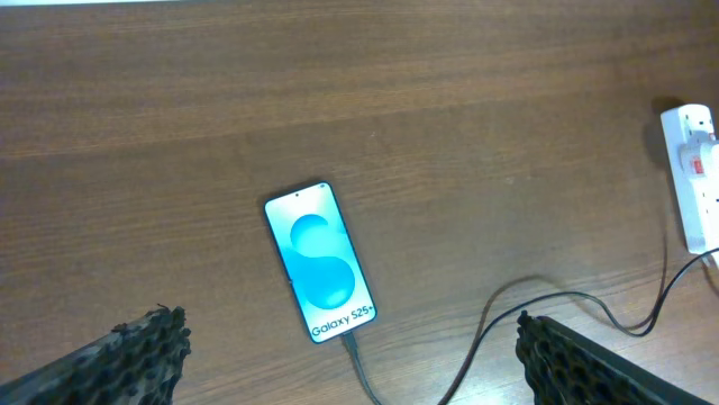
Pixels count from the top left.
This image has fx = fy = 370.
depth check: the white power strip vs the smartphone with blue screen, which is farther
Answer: the white power strip
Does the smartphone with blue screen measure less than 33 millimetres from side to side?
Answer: no
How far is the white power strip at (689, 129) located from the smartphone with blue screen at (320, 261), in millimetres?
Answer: 534 millimetres
